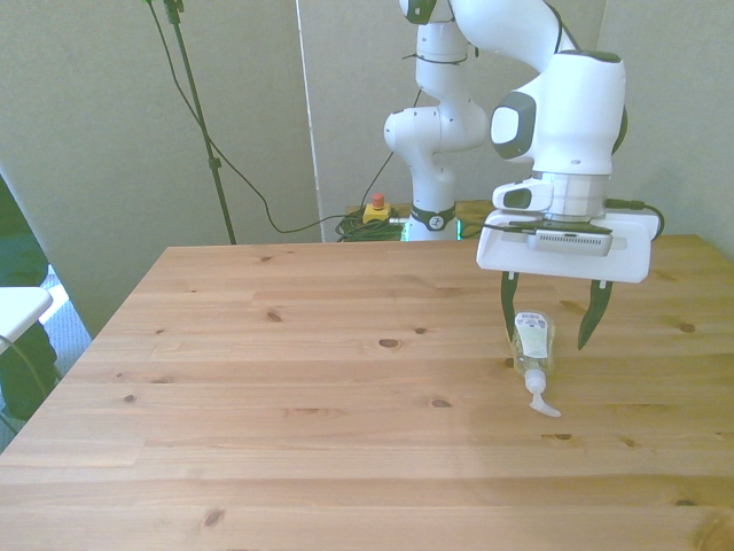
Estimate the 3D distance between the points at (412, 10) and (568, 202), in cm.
50.6
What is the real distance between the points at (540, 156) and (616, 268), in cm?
15.9
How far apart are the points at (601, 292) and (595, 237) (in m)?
0.071
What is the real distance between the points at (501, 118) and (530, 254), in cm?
17.6
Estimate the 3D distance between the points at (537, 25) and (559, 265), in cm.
35.4
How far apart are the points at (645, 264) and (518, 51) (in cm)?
37.1
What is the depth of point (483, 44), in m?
0.682
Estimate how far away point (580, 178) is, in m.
0.492
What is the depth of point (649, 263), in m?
0.520
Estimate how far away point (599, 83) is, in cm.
46.5
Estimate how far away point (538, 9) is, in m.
0.634
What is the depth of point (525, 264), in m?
0.559
